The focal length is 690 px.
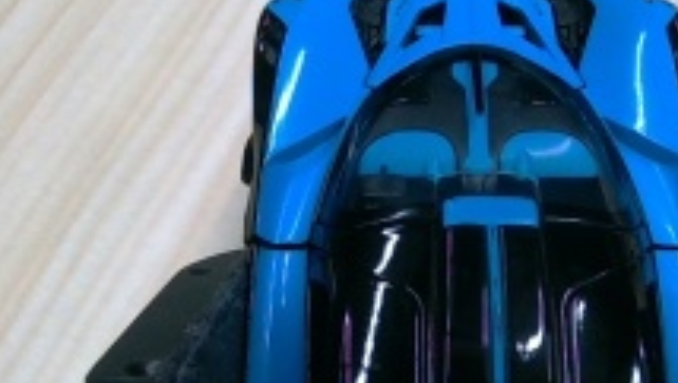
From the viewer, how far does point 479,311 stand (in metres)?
0.073

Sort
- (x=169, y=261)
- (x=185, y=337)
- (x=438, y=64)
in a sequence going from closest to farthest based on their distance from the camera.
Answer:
(x=185, y=337), (x=438, y=64), (x=169, y=261)

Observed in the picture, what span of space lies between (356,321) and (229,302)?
0.047 ft

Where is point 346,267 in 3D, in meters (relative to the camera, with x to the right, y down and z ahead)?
(0.001, 0.009, 0.081)

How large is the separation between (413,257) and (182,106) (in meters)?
0.110

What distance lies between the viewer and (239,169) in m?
0.164

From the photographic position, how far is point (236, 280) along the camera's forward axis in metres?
0.082

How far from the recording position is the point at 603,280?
0.077 m

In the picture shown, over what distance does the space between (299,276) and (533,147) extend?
0.033m

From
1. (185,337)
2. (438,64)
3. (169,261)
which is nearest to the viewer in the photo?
(185,337)

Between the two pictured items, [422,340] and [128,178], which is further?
[128,178]

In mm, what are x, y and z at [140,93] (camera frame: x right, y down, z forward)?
(-48, -24, 178)

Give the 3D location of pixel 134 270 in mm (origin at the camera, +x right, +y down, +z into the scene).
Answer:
(-45, 18, 160)

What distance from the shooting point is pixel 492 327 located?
72 mm

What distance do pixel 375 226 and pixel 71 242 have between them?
0.107m

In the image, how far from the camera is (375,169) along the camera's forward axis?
3.41 inches

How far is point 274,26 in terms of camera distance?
3.79 inches

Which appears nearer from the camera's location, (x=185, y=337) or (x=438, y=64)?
(x=185, y=337)

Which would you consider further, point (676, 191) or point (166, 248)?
point (166, 248)

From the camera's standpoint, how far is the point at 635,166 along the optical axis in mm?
84

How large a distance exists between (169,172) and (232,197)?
1.8 centimetres

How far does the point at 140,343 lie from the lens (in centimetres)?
7.0
